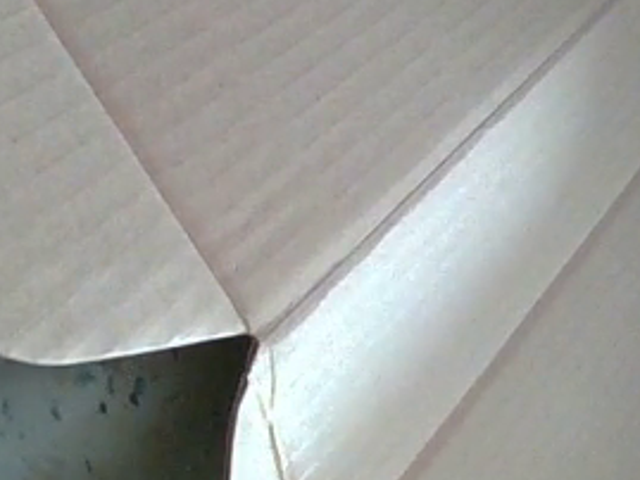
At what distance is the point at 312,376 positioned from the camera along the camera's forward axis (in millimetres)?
128

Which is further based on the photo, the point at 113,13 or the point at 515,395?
the point at 515,395

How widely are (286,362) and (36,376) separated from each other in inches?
1.29

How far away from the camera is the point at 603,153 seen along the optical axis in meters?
0.198

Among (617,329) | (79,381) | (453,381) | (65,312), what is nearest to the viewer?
(65,312)

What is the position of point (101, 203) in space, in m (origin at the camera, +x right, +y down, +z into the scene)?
(-0.025, -0.004, 0.106)

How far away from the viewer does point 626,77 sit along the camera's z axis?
0.204 meters

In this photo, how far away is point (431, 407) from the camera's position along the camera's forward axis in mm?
153

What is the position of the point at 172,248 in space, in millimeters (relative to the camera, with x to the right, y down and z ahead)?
(-18, 1, 112)

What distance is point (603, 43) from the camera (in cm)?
19.4

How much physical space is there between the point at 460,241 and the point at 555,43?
49 mm

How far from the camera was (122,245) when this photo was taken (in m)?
0.107

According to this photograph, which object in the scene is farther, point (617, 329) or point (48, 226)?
point (617, 329)

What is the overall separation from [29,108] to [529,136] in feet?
0.328

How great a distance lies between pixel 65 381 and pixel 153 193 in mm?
29

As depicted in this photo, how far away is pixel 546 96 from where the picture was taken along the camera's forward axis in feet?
0.579

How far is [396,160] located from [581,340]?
0.068 metres

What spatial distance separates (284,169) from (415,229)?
0.028m

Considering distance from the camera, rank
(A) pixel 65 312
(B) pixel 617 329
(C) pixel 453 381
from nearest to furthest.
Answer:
1. (A) pixel 65 312
2. (C) pixel 453 381
3. (B) pixel 617 329

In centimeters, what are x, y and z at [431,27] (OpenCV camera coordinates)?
(1.8, -3.5, 15.6)

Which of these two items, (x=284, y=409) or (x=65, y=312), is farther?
(x=284, y=409)

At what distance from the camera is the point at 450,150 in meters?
0.153

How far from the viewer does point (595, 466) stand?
18.3 centimetres
